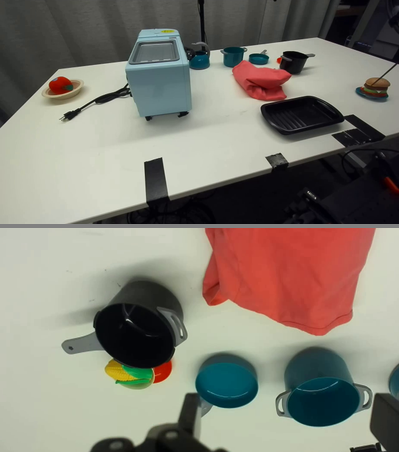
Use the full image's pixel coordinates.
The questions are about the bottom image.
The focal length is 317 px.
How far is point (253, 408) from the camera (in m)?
0.653
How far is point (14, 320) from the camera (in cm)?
54.8
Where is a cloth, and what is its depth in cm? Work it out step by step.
Position in the image: (294, 264)
Opposite edges: (205, 272), (360, 272)
Size in pixels = 360 - 205 = 155 px
Actual size: about 21.0 cm
Distance = focal length * actual size / size in pixels = 317 * 21.0 / 155 = 42.9 cm
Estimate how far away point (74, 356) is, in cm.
59.3
